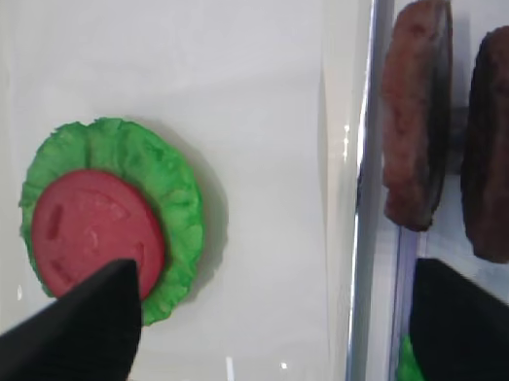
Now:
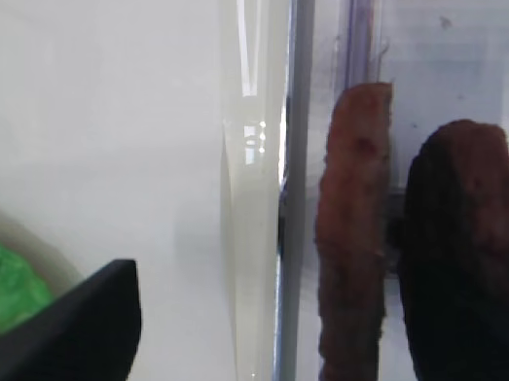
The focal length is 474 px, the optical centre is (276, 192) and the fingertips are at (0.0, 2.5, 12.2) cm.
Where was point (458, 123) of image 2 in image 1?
[500, 28]
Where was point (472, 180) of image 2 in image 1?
[497, 52]
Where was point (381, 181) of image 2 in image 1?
[427, 52]
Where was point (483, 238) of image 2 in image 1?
[497, 82]
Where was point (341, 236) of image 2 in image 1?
[396, 86]
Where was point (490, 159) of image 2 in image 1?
out of view
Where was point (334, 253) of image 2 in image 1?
[391, 98]
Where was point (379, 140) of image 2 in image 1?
[428, 25]
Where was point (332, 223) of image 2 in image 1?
[391, 79]
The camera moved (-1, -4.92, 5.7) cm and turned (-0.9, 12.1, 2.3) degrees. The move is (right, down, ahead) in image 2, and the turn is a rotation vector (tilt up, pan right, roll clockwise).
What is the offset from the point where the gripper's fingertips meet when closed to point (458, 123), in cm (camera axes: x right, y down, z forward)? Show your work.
In image 1: (500, 28)
Lens distortion: small
With the camera's turn undone = (500, 28) rotated by (0.9, -12.1, -2.3) degrees = (382, 25)
Parallax in y = 25 - 123 = -98 px
Pixels from centre = 25 - 192 = -167 px
Depth = (focal length × move down - pixels from centre × move ahead) / parallax = (474 × (-4.92) - (-167) × 5.7) / (-98) = (-2332.08 - (-951.9)) / (-98) = -1380.18 / (-98) = 14.1 cm
Right of the camera = (x - centre x) × depth / focal length = (458 - 276) × 14.1 / 474 = 5.4 cm
Down from the camera = (y - centre y) × depth / focal length = (123 - 192) × 14.1 / 474 = -2.1 cm
Offset = (right, down, depth) - fingertips = (5.4, -2.1, 14.1) - (0.0, 2.5, 12.2) = (5.4, -4.6, 1.9) cm
If I closed now, would that point be between the fingertips? no
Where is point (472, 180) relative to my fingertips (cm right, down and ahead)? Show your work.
In image 1: (497, 52)
Lens distortion: small
With the camera's turn undone = (497, 52) rotated by (0.9, -12.1, -2.3) degrees = (380, 48)
Parallax in y = 48 - 180 = -132 px
Pixels from centre = 48 - 192 = -144 px
Depth = (focal length × move down - pixels from centre × move ahead) / parallax = (474 × (-4.92) - (-144) × 5.7) / (-132) = (-2332.08 - (-820.8)) / (-132) = -1511.28 / (-132) = 11.4 cm
Right of the camera = (x - centre x) × depth / focal length = (472 - 276) × 11.4 / 474 = 4.7 cm
Down from the camera = (y - centre y) × depth / focal length = (180 - 192) × 11.4 / 474 = -0.3 cm
Offset = (right, down, depth) - fingertips = (4.7, -0.3, 11.4) - (0.0, 2.5, 12.2) = (4.7, -2.8, -0.8) cm
If I closed now, would that point be between the fingertips? no
